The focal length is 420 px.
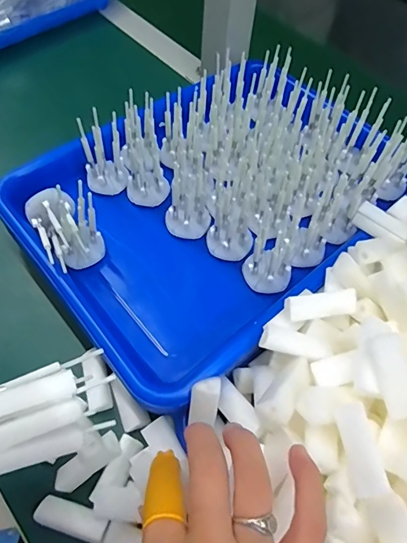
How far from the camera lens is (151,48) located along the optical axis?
0.617 meters

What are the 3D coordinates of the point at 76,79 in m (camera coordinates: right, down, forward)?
(-0.179, -0.269, 0.578)

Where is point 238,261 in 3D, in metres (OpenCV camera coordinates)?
(0.029, -0.009, 0.356)

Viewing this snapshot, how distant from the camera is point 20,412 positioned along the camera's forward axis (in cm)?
18.2

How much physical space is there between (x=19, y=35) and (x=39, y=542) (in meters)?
0.573

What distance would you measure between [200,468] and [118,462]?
0.368 ft

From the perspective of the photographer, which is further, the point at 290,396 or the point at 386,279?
the point at 386,279

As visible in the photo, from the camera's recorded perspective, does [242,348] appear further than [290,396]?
Yes

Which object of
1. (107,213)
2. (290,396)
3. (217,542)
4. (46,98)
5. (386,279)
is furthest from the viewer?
(46,98)

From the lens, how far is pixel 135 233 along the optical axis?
372 mm

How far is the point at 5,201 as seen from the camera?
35.2 centimetres

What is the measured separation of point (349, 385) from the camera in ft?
0.842

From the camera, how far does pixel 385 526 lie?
0.225m

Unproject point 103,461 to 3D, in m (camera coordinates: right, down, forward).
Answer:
(-0.068, 0.130, 0.295)

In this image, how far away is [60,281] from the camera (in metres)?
0.319

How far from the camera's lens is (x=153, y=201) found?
1.247ft

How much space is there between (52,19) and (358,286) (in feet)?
1.819

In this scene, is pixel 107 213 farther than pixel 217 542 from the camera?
Yes

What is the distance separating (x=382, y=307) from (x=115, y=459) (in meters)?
0.209

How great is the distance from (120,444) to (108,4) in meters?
0.610

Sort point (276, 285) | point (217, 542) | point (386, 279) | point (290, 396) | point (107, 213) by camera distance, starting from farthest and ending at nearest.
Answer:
1. point (107, 213)
2. point (276, 285)
3. point (386, 279)
4. point (290, 396)
5. point (217, 542)

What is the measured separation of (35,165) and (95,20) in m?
0.353

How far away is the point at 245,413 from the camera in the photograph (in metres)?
0.283
